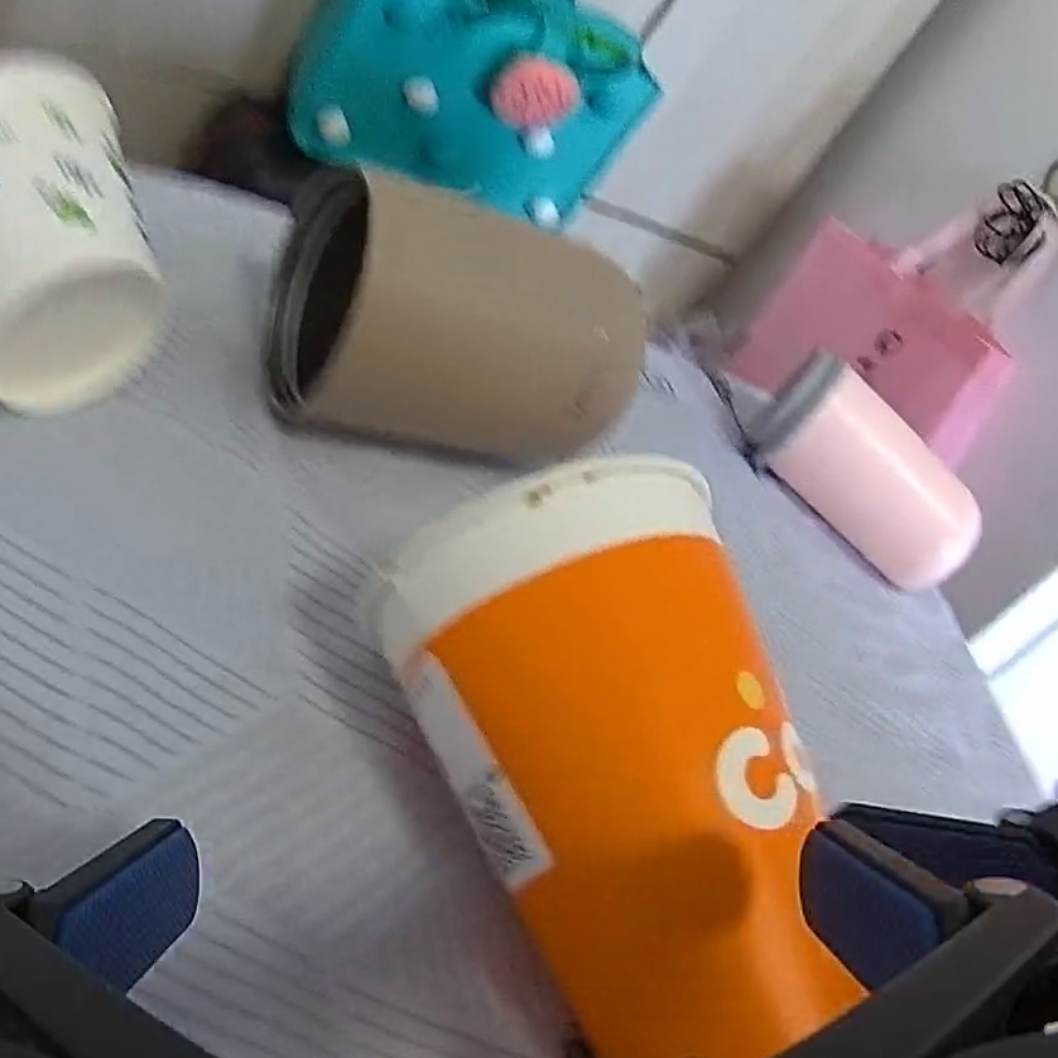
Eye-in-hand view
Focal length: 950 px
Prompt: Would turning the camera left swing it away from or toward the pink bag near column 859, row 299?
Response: away from

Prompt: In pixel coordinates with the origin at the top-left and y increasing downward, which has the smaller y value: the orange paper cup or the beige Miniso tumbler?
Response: the beige Miniso tumbler

